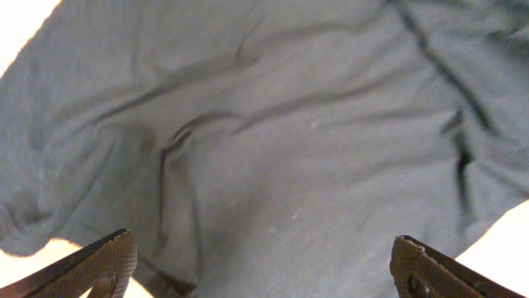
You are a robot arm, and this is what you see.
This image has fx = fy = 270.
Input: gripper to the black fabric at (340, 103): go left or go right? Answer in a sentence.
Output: To reach the black fabric at (340, 103), the hand has to go right.
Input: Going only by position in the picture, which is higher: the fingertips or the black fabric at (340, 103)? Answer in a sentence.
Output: In the picture, the black fabric at (340, 103) appears higher than the fingertips.
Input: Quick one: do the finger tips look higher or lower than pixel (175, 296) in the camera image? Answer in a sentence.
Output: The finger tips are higher in the camera image.
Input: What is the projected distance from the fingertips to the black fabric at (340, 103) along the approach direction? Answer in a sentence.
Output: Only counting the approach direction, the black fabric at (340, 103) is forward of the fingertip plane by 175 mm.
